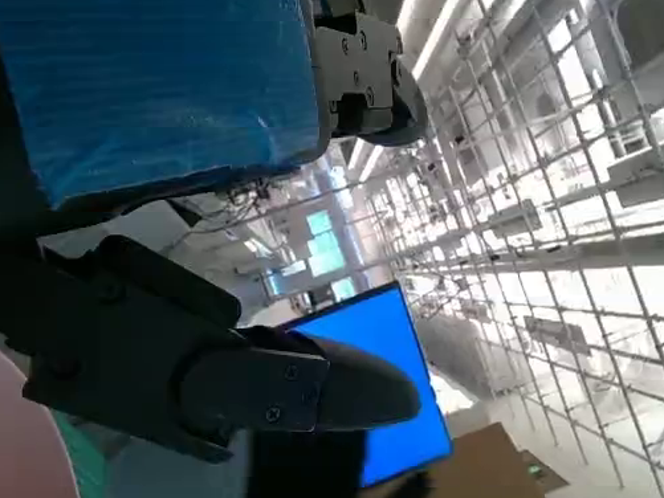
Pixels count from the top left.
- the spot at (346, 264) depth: 5850 millimeters
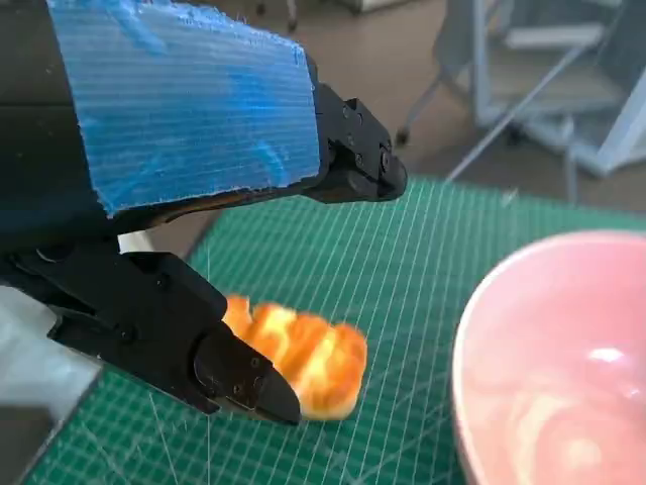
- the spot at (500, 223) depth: 355 millimeters
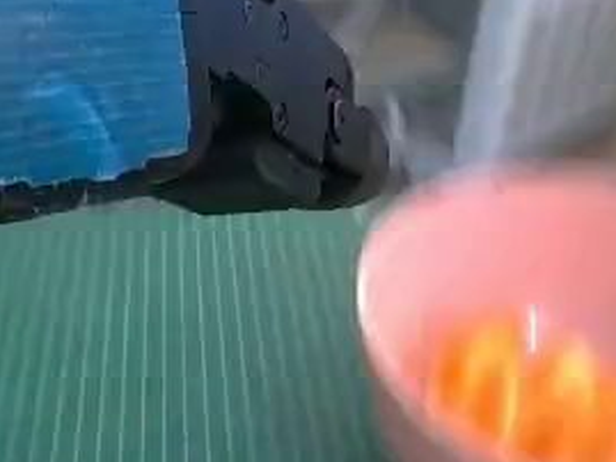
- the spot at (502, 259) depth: 413 millimeters
